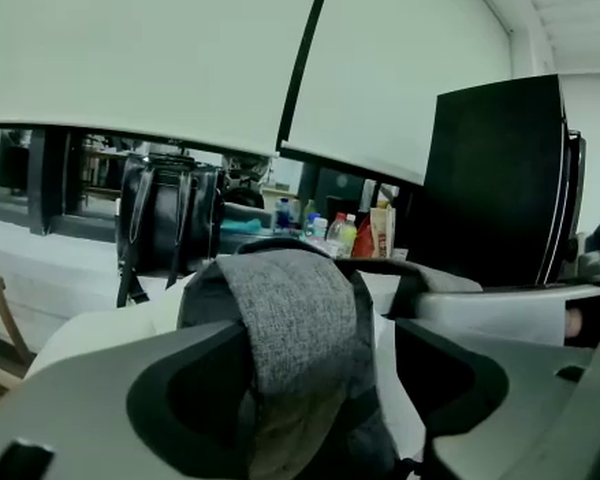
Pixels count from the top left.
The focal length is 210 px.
the surface at column 166, row 73 minus the dark panel near column 499, row 183 depth: 10.1 cm.
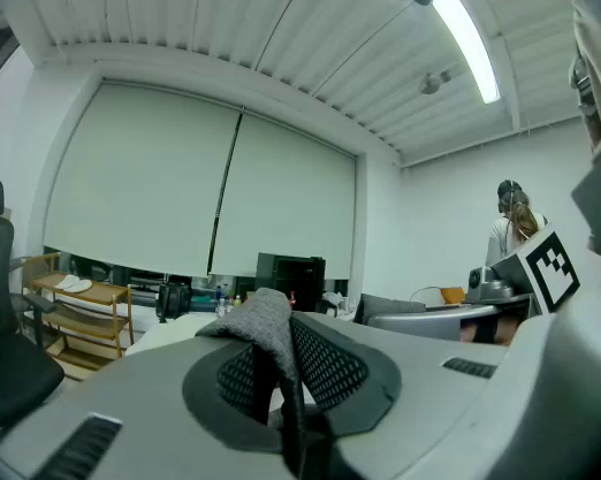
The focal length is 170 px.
the surface at column 390, row 134 minus the backpack near column 259, row 319 depth: 204.1 cm.
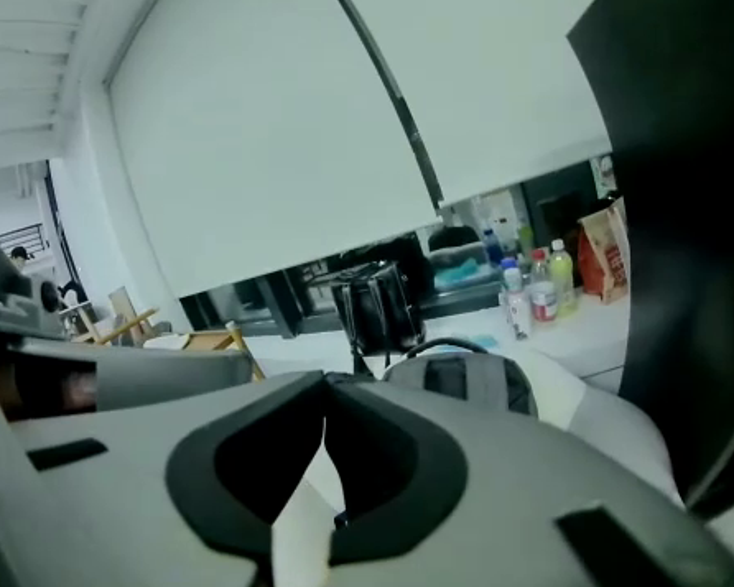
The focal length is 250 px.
the surface at column 242, row 270 minus the surface at column 512, row 352 depth: 42.1 cm.
